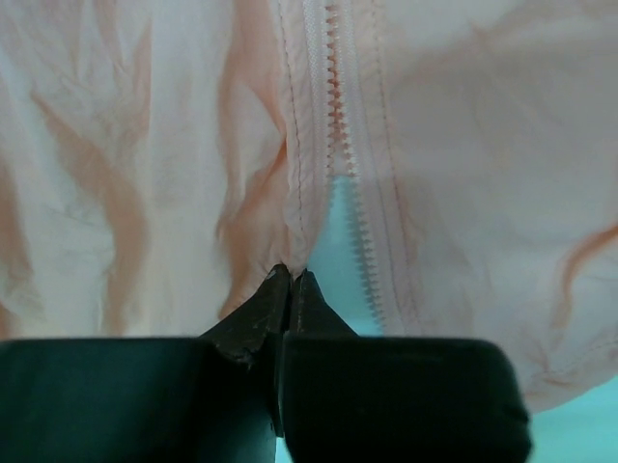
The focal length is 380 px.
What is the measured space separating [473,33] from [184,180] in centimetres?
11.0

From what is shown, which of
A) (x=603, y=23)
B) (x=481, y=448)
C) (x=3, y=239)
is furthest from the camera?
(x=3, y=239)

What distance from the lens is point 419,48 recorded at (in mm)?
125

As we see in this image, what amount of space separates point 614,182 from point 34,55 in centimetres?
20.4

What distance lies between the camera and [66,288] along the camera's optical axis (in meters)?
0.151

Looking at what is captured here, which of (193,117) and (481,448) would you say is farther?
(193,117)

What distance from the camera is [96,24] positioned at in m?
0.122

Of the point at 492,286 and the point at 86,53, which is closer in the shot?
the point at 86,53

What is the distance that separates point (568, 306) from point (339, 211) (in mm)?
104

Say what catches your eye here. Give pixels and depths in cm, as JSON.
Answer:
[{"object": "salmon-pink jacket", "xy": [136, 145], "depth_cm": 13.5}]

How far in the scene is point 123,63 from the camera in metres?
0.126

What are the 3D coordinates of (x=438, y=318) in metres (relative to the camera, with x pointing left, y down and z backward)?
(-0.054, 0.035, -0.158)

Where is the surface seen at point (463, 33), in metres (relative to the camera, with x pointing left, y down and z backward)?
(-0.051, -0.067, -0.124)

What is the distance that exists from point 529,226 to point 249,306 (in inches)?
4.35

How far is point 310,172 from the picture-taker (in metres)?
0.135

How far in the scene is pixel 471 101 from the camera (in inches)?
5.21

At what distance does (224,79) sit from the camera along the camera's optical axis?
127mm

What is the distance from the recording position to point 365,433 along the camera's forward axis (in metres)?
0.029
